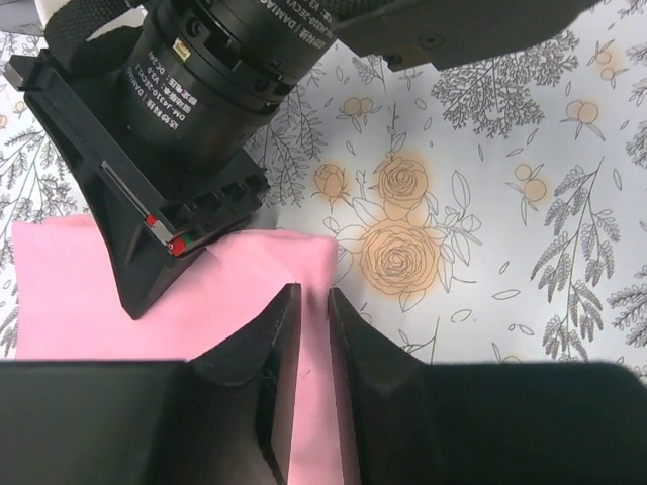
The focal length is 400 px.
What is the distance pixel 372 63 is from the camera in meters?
0.224

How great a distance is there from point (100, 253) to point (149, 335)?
0.053 metres

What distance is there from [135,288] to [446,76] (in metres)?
0.199

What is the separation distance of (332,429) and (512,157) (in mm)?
165

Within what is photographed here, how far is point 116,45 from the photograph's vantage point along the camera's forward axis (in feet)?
0.517

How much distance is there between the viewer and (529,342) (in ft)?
0.640

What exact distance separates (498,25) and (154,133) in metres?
0.120

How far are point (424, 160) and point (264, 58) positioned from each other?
11.2cm

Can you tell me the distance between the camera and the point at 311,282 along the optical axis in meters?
0.172

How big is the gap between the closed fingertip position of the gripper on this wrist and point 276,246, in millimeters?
37

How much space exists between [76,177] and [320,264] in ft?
0.383

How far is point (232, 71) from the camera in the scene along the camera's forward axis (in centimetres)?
13.4

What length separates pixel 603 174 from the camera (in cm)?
19.6

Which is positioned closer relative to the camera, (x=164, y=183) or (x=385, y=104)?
(x=164, y=183)

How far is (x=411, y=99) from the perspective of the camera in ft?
0.714

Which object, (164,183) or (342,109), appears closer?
(164,183)

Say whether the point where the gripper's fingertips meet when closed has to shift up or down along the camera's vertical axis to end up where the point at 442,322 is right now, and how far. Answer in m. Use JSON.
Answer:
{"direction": "down", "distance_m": 0.021}

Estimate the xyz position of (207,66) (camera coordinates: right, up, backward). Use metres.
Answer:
(-0.036, 0.060, -0.132)

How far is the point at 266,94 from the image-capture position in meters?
0.145

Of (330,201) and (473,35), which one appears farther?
(330,201)

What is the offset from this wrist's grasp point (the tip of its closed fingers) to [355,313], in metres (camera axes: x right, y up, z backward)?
(0.012, -0.001, 0.040)

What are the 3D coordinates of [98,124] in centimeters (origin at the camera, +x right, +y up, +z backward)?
(-8.0, 4.5, -14.5)

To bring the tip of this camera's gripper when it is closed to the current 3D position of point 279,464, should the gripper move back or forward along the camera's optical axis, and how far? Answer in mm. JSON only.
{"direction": "back", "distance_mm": 71}

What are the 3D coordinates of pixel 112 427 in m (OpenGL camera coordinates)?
(-0.016, -0.014, -0.030)

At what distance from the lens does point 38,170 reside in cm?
25.9

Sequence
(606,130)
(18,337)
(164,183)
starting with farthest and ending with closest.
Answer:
(18,337) → (606,130) → (164,183)

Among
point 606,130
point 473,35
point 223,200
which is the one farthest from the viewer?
point 606,130
